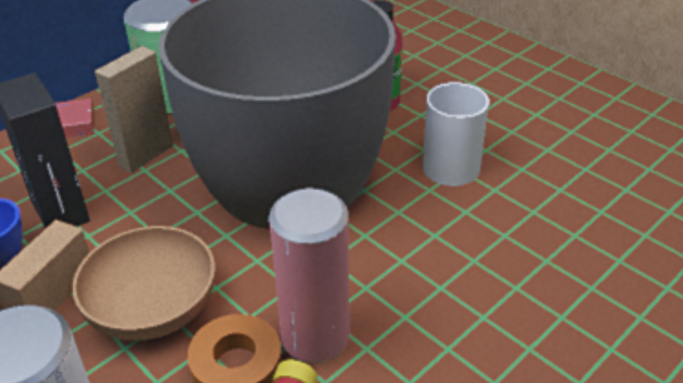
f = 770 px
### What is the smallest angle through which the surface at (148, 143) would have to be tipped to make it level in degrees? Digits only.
90

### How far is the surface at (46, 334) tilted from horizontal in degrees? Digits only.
0

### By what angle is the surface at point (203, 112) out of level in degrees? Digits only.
89

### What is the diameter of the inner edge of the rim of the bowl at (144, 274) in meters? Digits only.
0.10

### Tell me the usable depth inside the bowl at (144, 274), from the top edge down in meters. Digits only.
0.03

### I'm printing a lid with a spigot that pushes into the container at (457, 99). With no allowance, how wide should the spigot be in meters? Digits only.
0.05

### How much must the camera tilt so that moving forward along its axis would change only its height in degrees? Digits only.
49

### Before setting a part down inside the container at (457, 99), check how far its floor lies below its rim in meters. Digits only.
0.08

